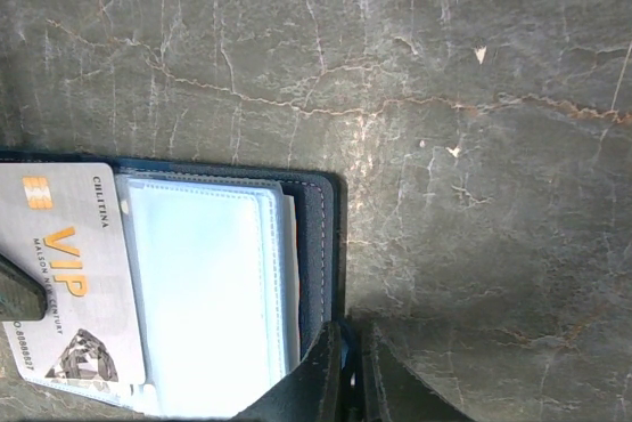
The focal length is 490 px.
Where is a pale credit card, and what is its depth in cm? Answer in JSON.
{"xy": [41, 210], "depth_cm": 17.3}
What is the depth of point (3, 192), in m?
0.174
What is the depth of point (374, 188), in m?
0.140
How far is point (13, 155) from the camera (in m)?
0.191
